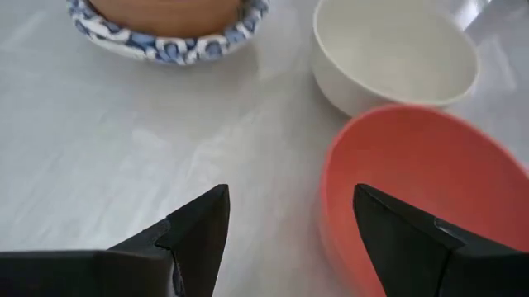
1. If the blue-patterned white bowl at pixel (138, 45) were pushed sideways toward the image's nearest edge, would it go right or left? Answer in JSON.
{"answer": "left"}
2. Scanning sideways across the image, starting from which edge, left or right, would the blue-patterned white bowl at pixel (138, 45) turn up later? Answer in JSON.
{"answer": "right"}
